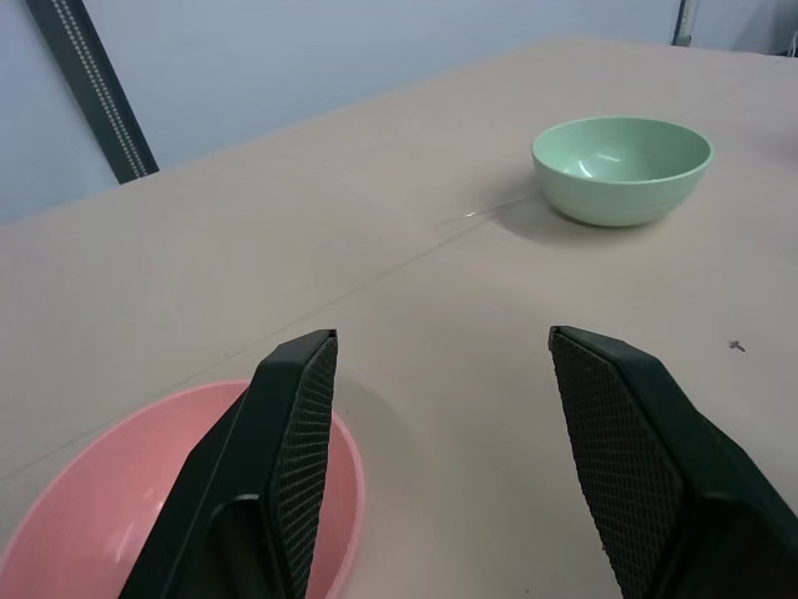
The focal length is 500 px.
Check whether the green bowl located at x=621, y=169 measures more than 5.9cm from side to side.
=> yes
